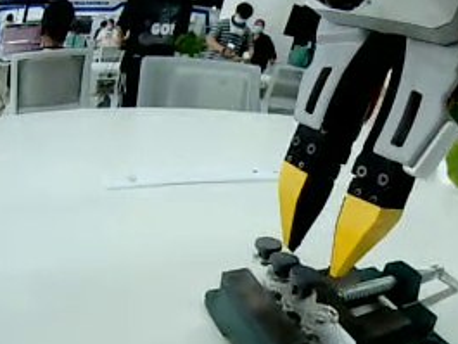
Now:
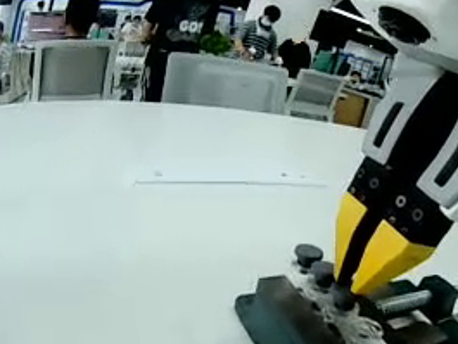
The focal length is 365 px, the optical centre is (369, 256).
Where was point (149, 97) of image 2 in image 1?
[126, 103]
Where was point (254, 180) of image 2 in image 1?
[226, 178]
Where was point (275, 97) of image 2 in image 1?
[250, 95]
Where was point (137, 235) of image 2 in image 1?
[112, 240]
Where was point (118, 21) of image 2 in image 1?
[93, 27]
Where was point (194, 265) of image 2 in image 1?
[166, 264]
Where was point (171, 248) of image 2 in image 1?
[145, 249]
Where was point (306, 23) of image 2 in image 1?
[281, 19]
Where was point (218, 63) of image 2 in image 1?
[194, 64]
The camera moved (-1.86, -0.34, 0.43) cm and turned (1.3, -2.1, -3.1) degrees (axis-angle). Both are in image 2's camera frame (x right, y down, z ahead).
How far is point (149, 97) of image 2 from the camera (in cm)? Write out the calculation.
Match in image 1: (126, 103)
Lens distortion: too large to triangulate
Estimated depth ≈ 194.1 cm
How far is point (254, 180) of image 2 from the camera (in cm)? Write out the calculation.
Match in image 1: (226, 178)
Lens distortion: too large to triangulate
Estimated depth ≈ 51.1 cm
